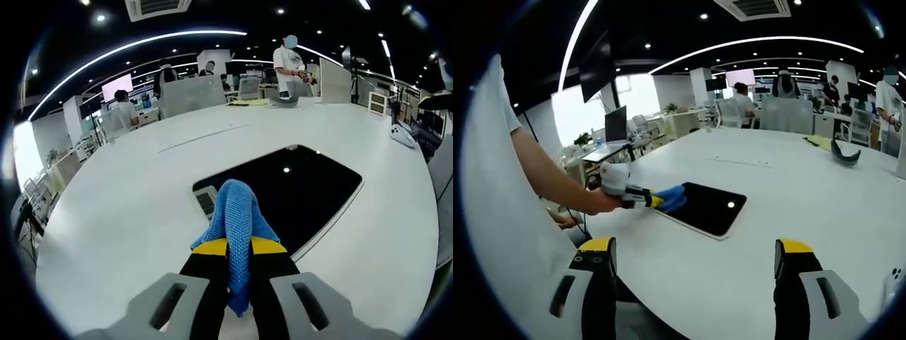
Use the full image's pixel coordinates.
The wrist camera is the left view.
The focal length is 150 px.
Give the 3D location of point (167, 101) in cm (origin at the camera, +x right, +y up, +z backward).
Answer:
(-48.3, 50.8, -89.5)

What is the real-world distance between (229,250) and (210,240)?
2.3 cm

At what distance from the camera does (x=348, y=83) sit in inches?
38.63

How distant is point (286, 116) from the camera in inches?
21.30

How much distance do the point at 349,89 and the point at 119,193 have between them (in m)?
1.896

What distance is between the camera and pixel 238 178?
0.694ft

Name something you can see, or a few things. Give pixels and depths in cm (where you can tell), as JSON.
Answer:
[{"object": "white table", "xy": [127, 205], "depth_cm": 19.2}, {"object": "blue cleaning cloth", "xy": [237, 220], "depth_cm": 10.8}, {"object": "dark mirror", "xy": [311, 184]}]

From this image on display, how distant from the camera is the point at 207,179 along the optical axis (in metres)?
0.220

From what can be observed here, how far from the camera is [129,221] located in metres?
0.164

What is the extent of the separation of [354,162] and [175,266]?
0.326 m

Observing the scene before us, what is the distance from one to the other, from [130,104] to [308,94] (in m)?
2.249

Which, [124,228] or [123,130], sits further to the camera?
[123,130]

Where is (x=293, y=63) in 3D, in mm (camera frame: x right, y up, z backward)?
(657, 1224, -1237)

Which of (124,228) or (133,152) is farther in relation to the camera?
(133,152)

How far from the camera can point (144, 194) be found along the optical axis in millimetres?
212

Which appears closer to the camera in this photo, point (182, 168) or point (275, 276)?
point (275, 276)

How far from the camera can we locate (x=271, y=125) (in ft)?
1.413

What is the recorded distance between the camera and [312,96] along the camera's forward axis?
1.395m
